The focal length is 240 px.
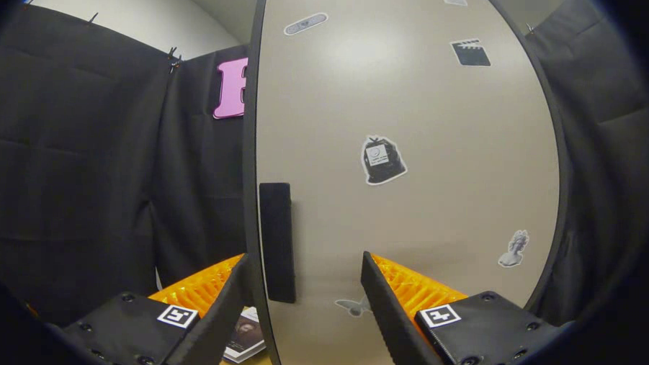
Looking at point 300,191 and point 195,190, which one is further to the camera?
point 195,190

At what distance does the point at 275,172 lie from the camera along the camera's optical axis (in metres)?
0.225

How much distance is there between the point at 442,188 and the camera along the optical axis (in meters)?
0.194

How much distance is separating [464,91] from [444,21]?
10.9cm

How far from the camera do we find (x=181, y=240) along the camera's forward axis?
0.849 metres

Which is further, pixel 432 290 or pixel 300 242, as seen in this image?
pixel 300 242

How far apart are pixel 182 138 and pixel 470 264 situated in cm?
99.3

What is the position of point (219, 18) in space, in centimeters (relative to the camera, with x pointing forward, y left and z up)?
(172.1, 113.7, 203.0)

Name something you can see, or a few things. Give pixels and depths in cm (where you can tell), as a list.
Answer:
- books (245, 337)
- tall beige cabinet door (421, 183): 19.8 cm

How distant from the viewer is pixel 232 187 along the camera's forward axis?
32.79 inches

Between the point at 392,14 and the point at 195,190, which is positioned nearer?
the point at 392,14

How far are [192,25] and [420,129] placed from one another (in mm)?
2604

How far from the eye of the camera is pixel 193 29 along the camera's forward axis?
1568mm

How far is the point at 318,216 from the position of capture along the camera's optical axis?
218 mm

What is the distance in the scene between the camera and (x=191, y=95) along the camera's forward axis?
31.34 inches

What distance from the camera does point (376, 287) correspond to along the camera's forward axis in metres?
0.122

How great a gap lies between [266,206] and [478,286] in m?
0.245

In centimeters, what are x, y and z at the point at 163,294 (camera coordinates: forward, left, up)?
(7.8, 7.5, -6.5)
